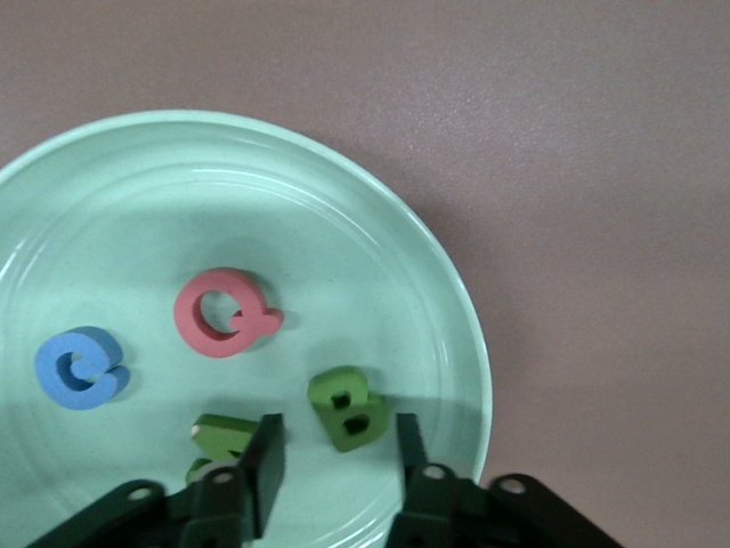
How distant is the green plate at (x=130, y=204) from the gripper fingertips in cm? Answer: Around 11.3 cm, I'd say.
